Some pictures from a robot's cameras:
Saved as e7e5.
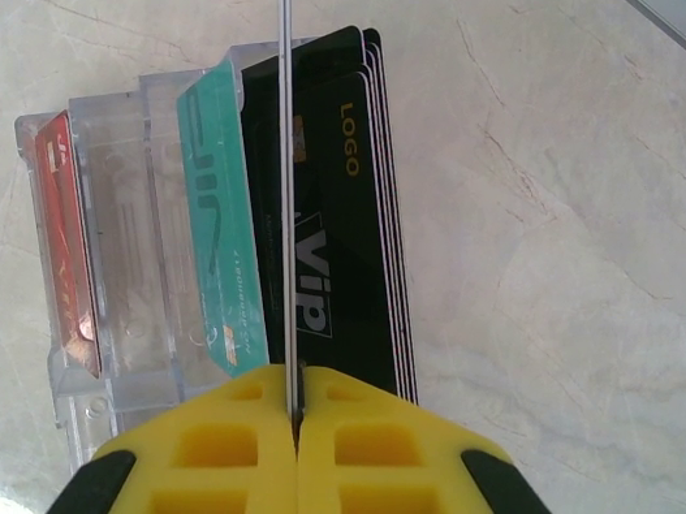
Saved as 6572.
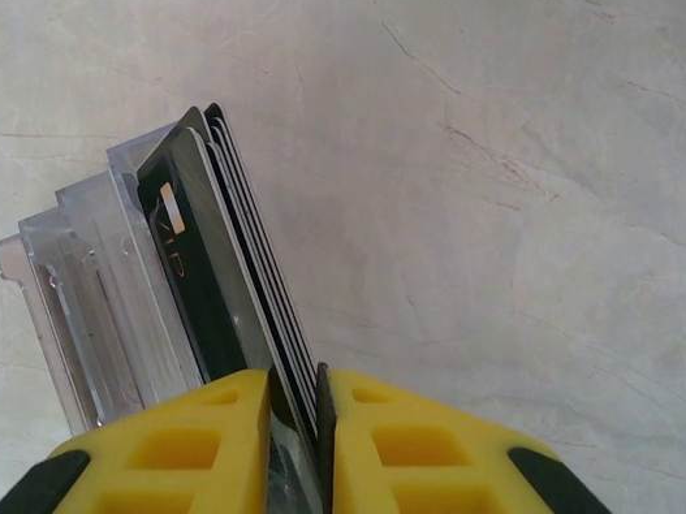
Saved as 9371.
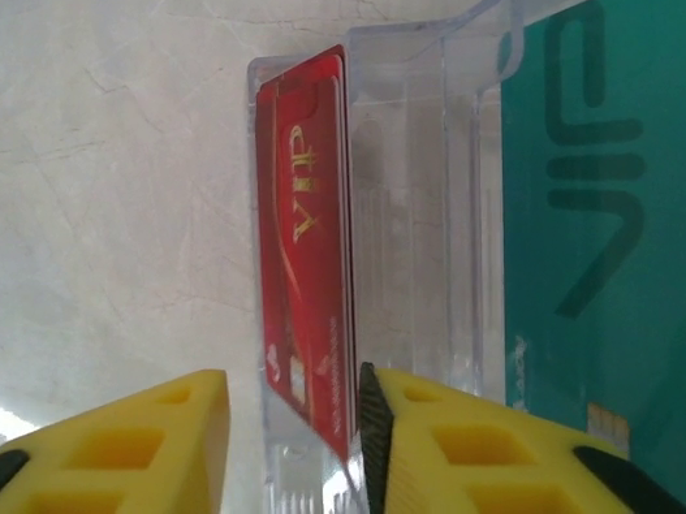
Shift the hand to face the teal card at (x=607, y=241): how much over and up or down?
Roughly 0.052 m right and 0.029 m up.

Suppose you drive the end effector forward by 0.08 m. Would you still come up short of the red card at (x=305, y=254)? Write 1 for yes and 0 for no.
0

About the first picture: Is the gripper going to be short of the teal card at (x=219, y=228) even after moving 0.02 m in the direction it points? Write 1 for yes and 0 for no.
1

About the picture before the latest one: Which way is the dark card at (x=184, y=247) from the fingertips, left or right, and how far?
Probably 0.023 m left.

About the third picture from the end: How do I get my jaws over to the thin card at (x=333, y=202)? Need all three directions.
0.008 m right, 0.025 m up and 0.029 m forward in the gripper frame.

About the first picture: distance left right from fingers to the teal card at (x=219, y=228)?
Around 0.020 m left.

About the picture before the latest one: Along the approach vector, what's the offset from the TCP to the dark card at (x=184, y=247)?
0.023 m more.

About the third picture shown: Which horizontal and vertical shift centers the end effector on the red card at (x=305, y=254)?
Move 0.002 m right and 0.007 m up to align with the red card at (x=305, y=254).

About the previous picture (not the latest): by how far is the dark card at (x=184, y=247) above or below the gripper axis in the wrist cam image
Approximately 0.018 m up.

